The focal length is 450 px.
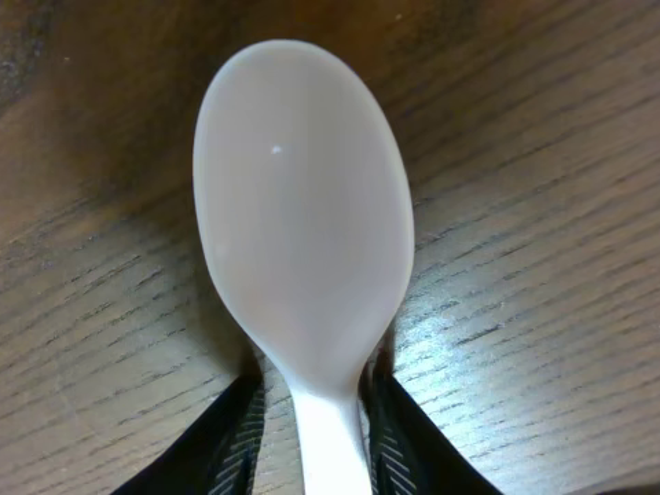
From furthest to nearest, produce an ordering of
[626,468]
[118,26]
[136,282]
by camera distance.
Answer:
[626,468] → [136,282] → [118,26]

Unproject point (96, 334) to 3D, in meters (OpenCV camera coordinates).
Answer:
(-0.047, 0.018, 0.088)

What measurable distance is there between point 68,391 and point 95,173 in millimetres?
53

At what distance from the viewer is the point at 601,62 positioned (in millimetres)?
65

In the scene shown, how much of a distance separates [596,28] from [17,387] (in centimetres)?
12.6

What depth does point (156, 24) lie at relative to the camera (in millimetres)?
61

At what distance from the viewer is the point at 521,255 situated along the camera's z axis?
0.262 ft

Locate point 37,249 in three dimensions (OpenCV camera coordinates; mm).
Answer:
(-53, 0, 78)

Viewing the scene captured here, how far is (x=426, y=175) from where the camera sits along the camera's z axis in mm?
72

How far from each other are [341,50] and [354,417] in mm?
69

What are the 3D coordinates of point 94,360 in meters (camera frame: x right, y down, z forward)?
(-0.049, 0.024, 0.091)

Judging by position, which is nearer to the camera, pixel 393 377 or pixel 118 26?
pixel 118 26

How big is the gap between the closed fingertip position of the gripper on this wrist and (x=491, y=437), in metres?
0.042

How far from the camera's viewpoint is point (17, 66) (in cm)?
6.3

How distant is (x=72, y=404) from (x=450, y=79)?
0.101 metres

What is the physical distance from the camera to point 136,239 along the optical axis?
0.254 ft

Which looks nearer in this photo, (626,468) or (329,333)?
(329,333)

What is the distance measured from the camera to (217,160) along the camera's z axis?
2.62 inches

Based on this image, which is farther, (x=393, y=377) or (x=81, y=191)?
(x=393, y=377)

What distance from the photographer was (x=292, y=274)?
75 mm

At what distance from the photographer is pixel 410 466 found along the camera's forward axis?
2.68 inches

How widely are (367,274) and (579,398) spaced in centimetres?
5.9

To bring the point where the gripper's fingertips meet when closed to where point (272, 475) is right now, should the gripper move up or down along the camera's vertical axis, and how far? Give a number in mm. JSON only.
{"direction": "down", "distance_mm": 22}

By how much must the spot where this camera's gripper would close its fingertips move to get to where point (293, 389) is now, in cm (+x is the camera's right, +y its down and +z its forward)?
(-0.3, -0.6, -0.7)

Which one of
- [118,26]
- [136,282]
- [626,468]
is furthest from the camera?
[626,468]

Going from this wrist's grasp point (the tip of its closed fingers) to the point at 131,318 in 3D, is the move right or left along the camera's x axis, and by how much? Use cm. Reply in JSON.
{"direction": "left", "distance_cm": 3.5}
